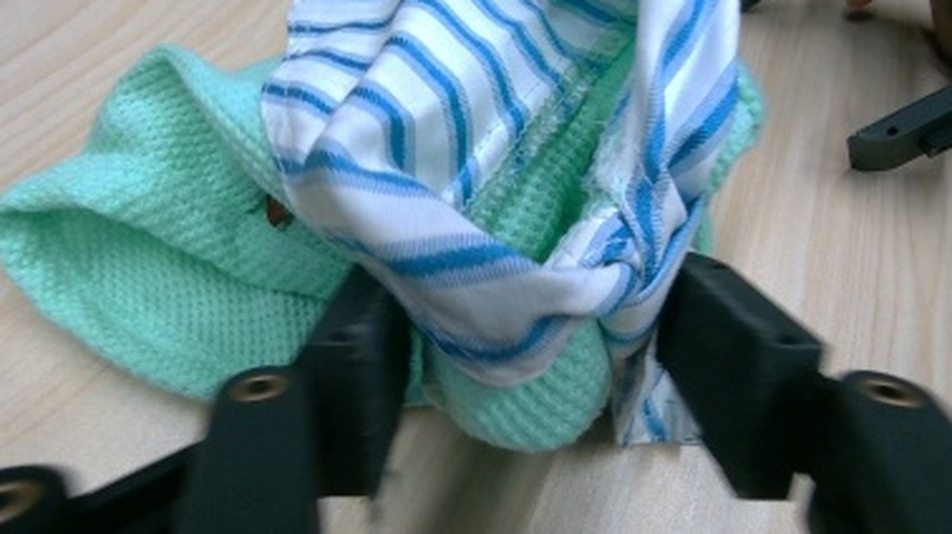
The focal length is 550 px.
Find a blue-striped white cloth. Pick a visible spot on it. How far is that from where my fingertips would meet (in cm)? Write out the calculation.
Where the fingertips would meet: pixel (538, 288), depth ~ 11.2 cm
Blue-striped white cloth: pixel (447, 44), depth ~ 8.3 cm
Forward = object depth - fingertip depth = 8.3 - 11.2 = -2.9 cm
Right of the fingertips ~ -1.7 cm
Down from the fingertips ~ -3.9 cm
Total distance = sqrt(forward**2 + right**2 + down**2) = sqrt((-2.9)**2 + (-1.7)**2 + (-3.9)**2) = 5.1 cm
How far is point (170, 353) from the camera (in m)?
0.121
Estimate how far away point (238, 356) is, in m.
0.121
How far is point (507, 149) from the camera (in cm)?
9.0
